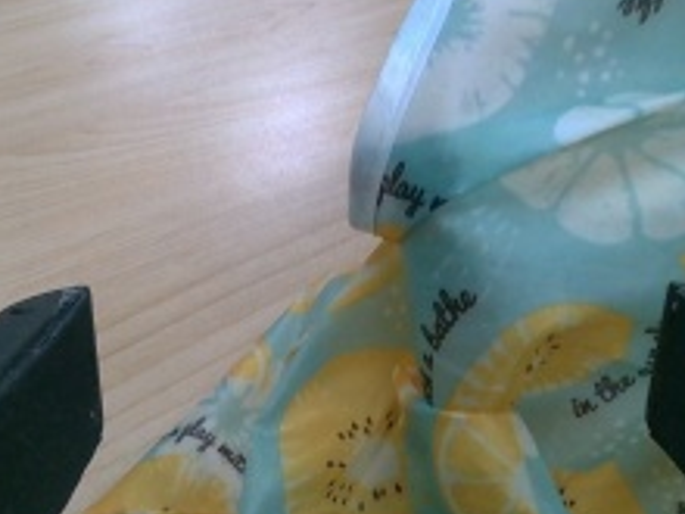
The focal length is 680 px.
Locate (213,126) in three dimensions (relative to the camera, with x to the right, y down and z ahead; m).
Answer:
(-0.056, -0.056, 0.291)

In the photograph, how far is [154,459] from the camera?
6.18 inches

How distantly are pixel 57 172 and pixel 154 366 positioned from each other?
0.341 feet

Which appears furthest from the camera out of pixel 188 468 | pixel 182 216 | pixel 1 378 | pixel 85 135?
pixel 85 135

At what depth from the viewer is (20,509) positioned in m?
0.074

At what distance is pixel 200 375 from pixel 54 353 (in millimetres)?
121

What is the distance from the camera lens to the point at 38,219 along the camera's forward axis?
240 mm

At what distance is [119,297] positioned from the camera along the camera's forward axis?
219 millimetres

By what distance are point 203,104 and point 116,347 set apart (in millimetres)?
137

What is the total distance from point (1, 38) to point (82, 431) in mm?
302

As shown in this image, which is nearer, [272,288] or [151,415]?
[151,415]

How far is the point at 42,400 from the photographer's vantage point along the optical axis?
7.9 cm

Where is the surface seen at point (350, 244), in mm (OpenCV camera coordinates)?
(2, -4, 247)

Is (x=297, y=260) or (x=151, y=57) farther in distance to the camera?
(x=151, y=57)

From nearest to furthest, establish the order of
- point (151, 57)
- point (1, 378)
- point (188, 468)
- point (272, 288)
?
point (1, 378)
point (188, 468)
point (272, 288)
point (151, 57)

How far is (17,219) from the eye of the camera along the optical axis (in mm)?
239

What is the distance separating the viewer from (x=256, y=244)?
0.242 m

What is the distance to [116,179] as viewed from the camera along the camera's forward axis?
0.856 feet

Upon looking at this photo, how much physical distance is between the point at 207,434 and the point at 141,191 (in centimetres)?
12.7

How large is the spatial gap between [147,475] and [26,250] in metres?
0.112

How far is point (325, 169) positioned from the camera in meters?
0.275

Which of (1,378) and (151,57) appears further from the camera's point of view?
(151,57)

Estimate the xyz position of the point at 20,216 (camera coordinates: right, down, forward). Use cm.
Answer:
(-11.8, -1.5, 24.1)
